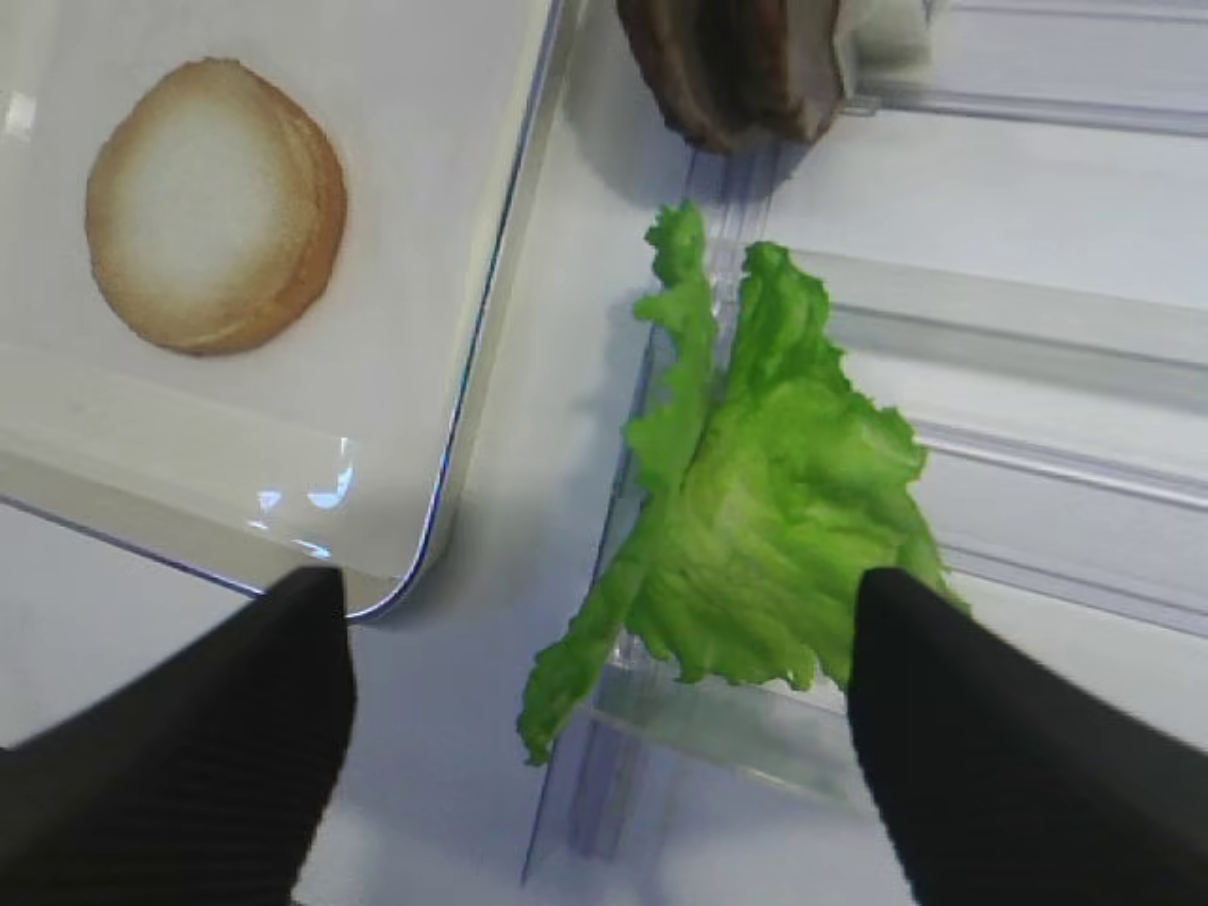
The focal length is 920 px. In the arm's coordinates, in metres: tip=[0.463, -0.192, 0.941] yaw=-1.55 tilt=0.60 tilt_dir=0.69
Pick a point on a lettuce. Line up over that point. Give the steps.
Lettuce: at (778, 480)
Where the gripper would land: (743, 575)
Error right in the image ≈ 0.012 m
Error up in the image ≈ 0.020 m
Image right, in the arm's axes = (cos(yaw), sin(yaw)) = (cos(-1.55), sin(-1.55)) = (0.021, -1.000)
Image up, in the arm's axes = (-sin(yaw), cos(yaw)) = (1.000, 0.021)
Move = error right × image right + error up × image up = 0.012 × (0.021, -1.000) + 0.020 × (1.000, 0.021) = (0.020, -0.012) m
New position = tip + move = (0.463, -0.192) + (0.020, -0.012) = (0.483, -0.204) m
Distance to move = √(0.020² + (-0.012)²) = 0.023 m
Lined up before the move (within 0.02 m)? 0.023 ≥ 0.02, so no
